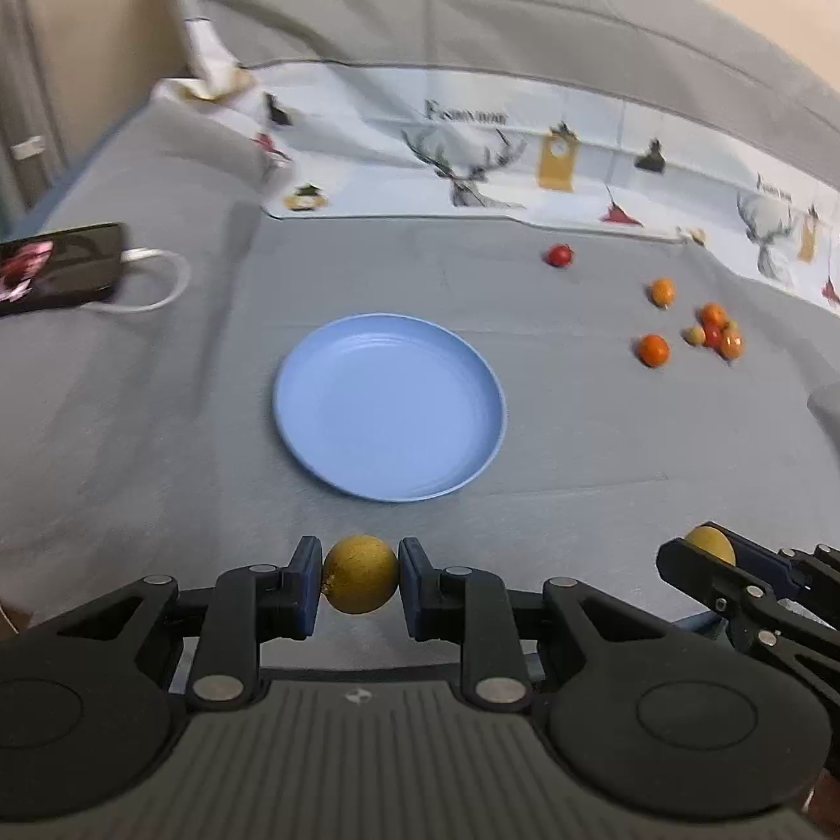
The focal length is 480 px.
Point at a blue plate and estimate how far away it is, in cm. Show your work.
Position in the image: (388, 406)
Edge pixels: (275, 383), (504, 432)
Apparent size = sqrt((504 - 275)^2 + (432 - 383)^2) = 234 px
Actual size ≈ 19.9 cm
Depth = focal length * actual size / apparent size = 480 * 19.9 / 234 = 40.8 cm
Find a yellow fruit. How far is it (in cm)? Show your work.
Position in the image: (360, 570)
Edge pixels: (360, 534), (360, 613)
Apparent size = 613 - 534 = 79 px
Actual size ≈ 2.3 cm
Depth = focal length * actual size / apparent size = 480 * 2.3 / 79 = 14.0 cm
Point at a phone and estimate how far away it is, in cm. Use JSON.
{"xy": [54, 269], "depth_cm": 27.0}
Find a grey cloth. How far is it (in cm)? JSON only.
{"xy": [86, 453], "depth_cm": 25.0}
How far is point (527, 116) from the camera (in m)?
0.570
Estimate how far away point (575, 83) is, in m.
0.517
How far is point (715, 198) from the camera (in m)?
0.598
